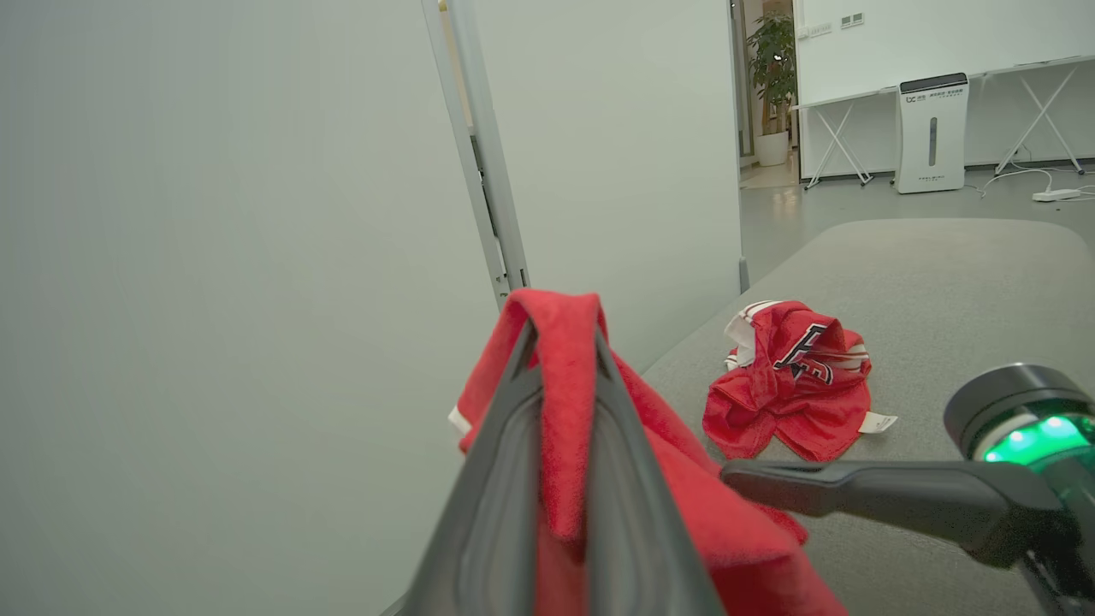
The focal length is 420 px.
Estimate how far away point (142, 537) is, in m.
0.41
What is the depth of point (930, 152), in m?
2.33
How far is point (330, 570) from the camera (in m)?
0.55
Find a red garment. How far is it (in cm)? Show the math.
Position in the image: (792, 394)
Endpoints: (785, 443), (791, 301)
Apparent span = √((791 - 785)² + (443 - 301)²) = 142 px
Physical span ≈ 14.7 cm
Depth = focal length · physical span / apparent span = 420 · 14.7 / 142 = 43.5 cm
